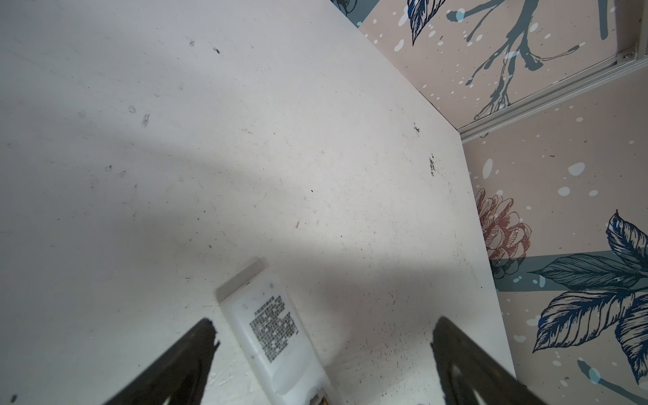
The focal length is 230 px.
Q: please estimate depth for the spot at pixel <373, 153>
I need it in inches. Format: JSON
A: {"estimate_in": 16}
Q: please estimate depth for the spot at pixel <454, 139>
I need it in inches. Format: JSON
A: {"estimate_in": 29}
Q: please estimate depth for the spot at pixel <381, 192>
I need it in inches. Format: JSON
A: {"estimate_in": 15}
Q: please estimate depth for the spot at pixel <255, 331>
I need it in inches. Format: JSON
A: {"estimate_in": 7}
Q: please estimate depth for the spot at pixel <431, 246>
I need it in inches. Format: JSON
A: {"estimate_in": 18}
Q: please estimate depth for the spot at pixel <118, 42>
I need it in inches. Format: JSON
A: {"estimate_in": 7}
